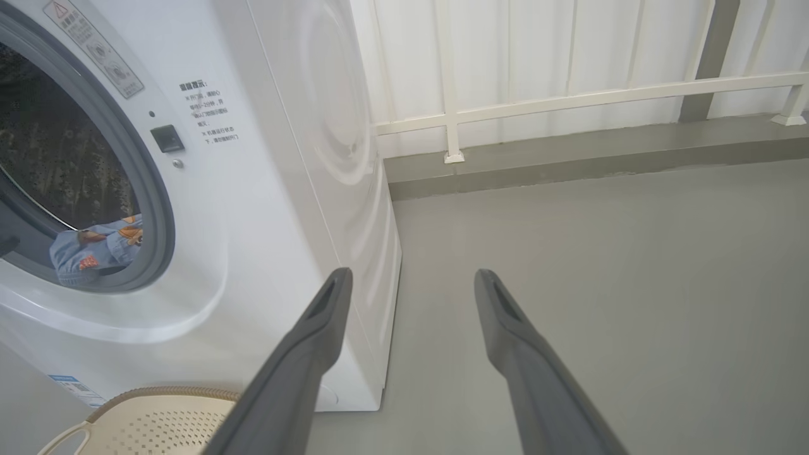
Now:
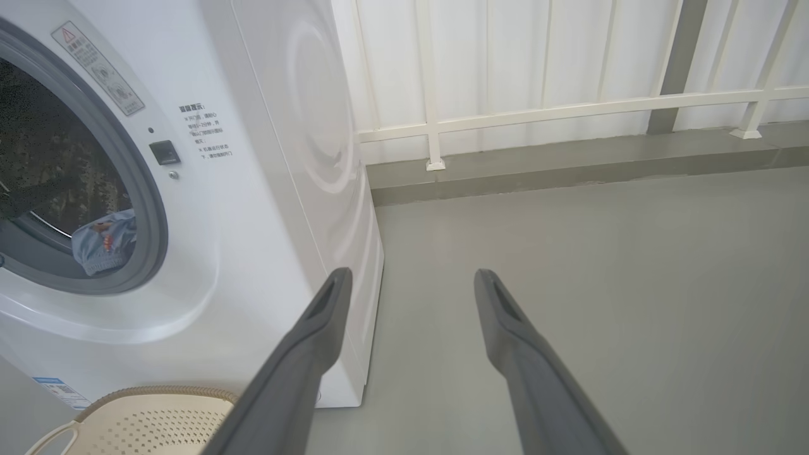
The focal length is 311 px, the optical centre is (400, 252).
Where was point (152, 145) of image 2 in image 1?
[153, 131]
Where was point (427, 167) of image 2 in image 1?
[445, 159]
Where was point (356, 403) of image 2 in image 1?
[375, 407]
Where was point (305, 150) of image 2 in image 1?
[319, 137]
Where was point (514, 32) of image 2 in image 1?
[538, 15]
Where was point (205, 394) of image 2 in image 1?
[217, 396]
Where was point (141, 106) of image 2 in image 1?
[141, 87]
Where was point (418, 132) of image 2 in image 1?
[436, 123]
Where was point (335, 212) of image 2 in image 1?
[352, 205]
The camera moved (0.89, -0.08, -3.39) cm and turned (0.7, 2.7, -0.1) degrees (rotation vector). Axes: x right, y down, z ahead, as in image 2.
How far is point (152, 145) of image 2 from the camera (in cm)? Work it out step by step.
Same point in image 1: (153, 131)
Lens distortion: small
Corrected for the turn = (153, 131) rotated by (-0.7, -2.7, 0.1) degrees = (130, 130)
Disparity in x = 130 - 152 = -22 px
Pixels from centre = 130 - 400 = -270 px
Depth = (focal length · move right - pixels from centre · move ahead) / disparity = (311 · 0.89 - (-270) · (-3.39)) / (-22) = (276.79 - 915.3) / (-22) = -638.51 / (-22) = 29.0 cm
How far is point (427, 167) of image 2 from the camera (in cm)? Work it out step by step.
Same point in image 1: (445, 159)
Lens distortion: small
Corrected for the turn = (445, 159) rotated by (-0.7, -2.7, 0.1) degrees = (430, 164)
Disparity in x = 430 - 427 = 3 px, too small to triangulate
Depth by eye ≈ 121.3 cm
